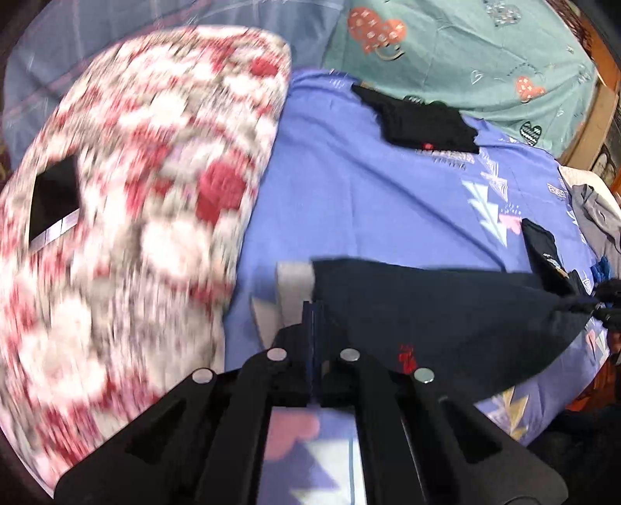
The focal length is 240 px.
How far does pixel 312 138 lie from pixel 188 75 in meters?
0.25

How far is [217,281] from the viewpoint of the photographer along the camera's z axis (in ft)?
0.64

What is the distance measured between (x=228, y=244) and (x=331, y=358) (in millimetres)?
158

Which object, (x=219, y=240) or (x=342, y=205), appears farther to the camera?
(x=342, y=205)

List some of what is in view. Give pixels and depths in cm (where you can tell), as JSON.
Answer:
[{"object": "teal heart-print cover", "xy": [466, 51]}, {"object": "blue bedsheet", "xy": [349, 194], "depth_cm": 34.8}, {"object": "folded black garment", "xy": [423, 121], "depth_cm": 42.3}, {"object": "grey inner waistband", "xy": [295, 280]}]

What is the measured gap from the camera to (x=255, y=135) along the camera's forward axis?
0.27 m

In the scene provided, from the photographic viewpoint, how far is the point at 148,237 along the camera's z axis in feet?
0.48

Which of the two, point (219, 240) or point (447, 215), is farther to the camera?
point (447, 215)

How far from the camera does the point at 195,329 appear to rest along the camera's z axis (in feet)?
0.50

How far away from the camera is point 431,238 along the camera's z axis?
319 mm

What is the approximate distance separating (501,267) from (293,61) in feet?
2.00

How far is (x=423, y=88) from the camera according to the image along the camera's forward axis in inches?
20.62

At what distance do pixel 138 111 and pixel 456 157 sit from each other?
0.58m

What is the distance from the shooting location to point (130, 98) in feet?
0.69

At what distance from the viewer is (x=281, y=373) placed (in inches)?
2.87

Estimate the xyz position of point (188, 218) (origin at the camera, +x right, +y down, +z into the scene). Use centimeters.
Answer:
(-9.7, -2.3, 17.2)

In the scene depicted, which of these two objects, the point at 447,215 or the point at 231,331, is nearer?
the point at 231,331

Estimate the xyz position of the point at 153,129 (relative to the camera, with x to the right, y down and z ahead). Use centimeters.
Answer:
(-17.1, -12.9, 19.6)
